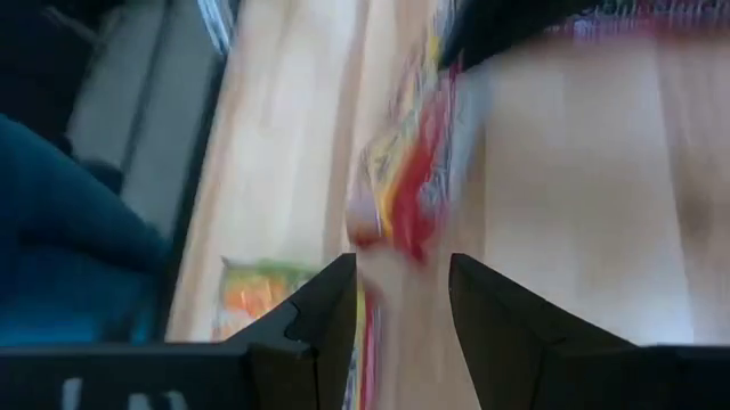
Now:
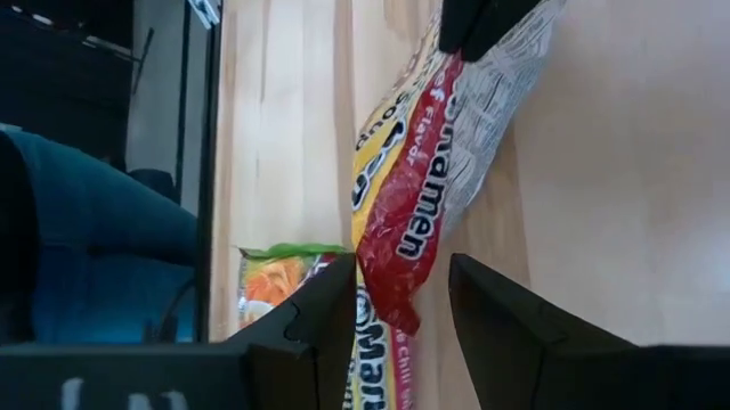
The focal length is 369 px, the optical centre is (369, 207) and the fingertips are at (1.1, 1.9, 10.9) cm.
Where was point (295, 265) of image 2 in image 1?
[278, 279]
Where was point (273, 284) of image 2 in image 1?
[254, 295]
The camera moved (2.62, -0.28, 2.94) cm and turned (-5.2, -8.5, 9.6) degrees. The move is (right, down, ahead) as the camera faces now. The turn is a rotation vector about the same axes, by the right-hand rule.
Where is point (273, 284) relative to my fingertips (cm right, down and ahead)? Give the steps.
Match in image 1: (254, 295)
Lens distortion: small
With the camera's turn undone = (254, 295) rotated by (5.2, 8.5, -9.6) degrees = (326, 271)
Disparity in x = 326 − 273 = 53 px
Pixels from centre = 326 − 369 = -43 px
Depth = (focal length × move right − pixels from centre × move ahead) ÷ disparity = (369 × 2.62 − (-43) × 2.94) ÷ 53 = (966.78 − (-126.42)) ÷ 53 = 1093.2 ÷ 53 = 20.6 cm
Right of the camera = (x − centre x) × depth ÷ focal length = (273 − 369) × 20.6 ÷ 369 = -5.4 cm
Down from the camera = (y − centre y) × depth ÷ focal length = (284 − 207) × 20.6 ÷ 369 = 4.3 cm
Offset = (right, down, depth) − fingertips = (-5.4, 4.3, 20.6) − (1.1, 1.9, 10.9) = (-6.5, 2.4, 9.7) cm
Between the fingers? no
